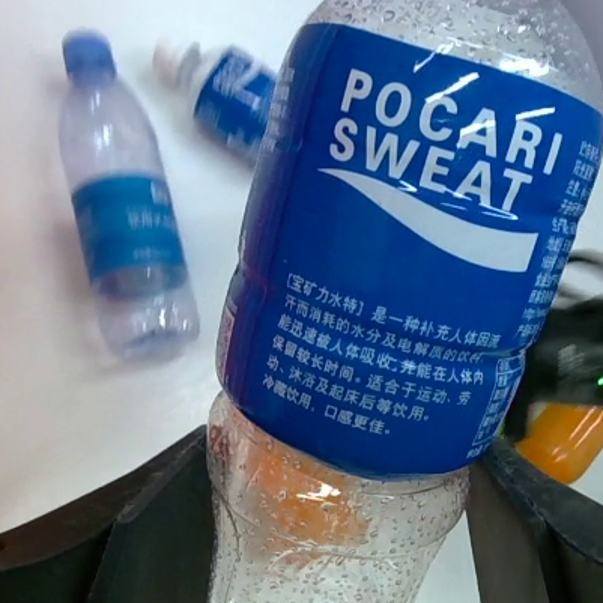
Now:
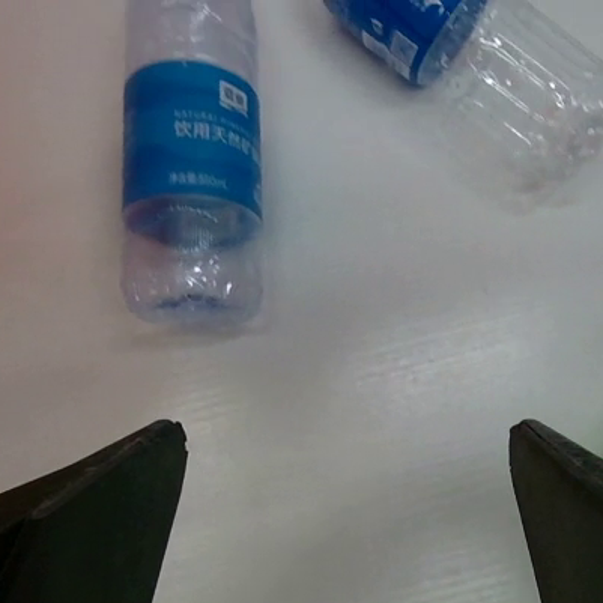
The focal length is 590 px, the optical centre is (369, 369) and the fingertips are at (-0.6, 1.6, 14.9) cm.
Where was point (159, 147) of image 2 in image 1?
[118, 234]
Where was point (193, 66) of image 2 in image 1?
[130, 176]
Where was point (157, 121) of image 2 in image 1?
[115, 216]
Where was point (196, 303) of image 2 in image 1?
[155, 337]
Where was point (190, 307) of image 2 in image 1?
[148, 341]
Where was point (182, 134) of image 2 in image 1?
[135, 225]
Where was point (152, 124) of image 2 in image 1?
[110, 218]
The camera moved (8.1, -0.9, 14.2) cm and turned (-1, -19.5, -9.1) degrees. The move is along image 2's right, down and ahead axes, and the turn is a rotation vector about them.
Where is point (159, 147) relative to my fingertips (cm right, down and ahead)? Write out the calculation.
Same point in image 1: (118, 234)
Lens distortion: small
Corrected for the turn = (118, 234) rotated by (1, 19.5, 9.1) degrees = (354, 213)
Parallax in x = 354 − 159 = 195 px
Pixels from centre = 354 − 369 = -15 px
Depth = (focal length × move right − pixels from centre × move ahead) / parallax = (590 × 8.1 − (-15) × 14.2) / 195 = (4779 − (-213)) / 195 = 4992 / 195 = 25.6 cm
Right of the camera = (x − centre x) × depth / focal length = (159 − 369) × 25.6 / 590 = -9.1 cm
Down from the camera = (y − centre y) × depth / focal length = (147 − 369) × 25.6 / 590 = -9.6 cm
From the fingertips = (right, down, depth) − fingertips = (-9.1, -9.6, 25.6) − (-0.6, 1.6, 14.9) = (-8.5, -11.2, 10.7) cm
Is that point where the fingertips would close? no
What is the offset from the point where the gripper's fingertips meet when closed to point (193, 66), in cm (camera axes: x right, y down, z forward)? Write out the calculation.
Same point in image 1: (130, 176)
Lens distortion: small
Corrected for the turn = (130, 176) rotated by (1, 19.5, 9.1) degrees = (373, 159)
Parallax in x = 373 − 193 = 180 px
Pixels from centre = 373 − 369 = 4 px
Depth = (focal length × move right − pixels from centre × move ahead) / parallax = (590 × 8.1 − 4 × 14.2) / 180 = (4779 − 56.8) / 180 = 4722.2 / 180 = 26.2 cm
Right of the camera ≈ -7.9 cm
Down from the camera ≈ -13.6 cm
From the fingertips = (right, down, depth) − fingertips = (-7.9, -13.6, 26.2) − (-0.6, 1.6, 14.9) = (-7.3, -15.2, 11.3) cm
Is that point where the fingertips would close? no
